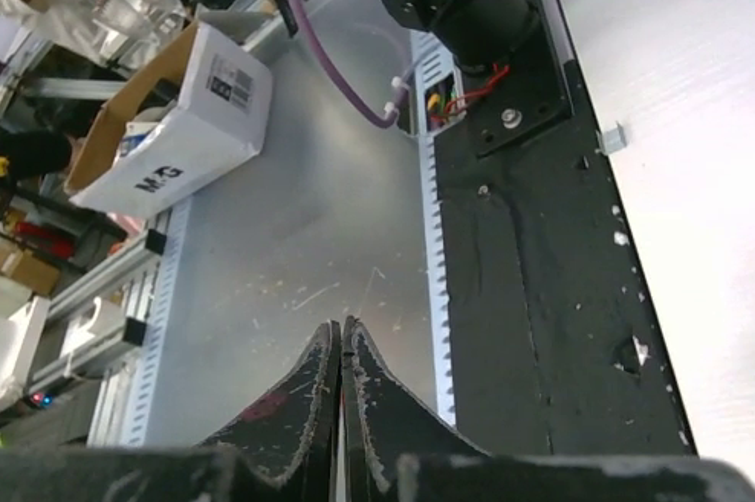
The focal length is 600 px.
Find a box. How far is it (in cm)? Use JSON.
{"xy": [213, 131], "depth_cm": 61.2}
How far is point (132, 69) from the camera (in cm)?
132.2
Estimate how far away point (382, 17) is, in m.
0.601
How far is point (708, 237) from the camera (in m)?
0.287
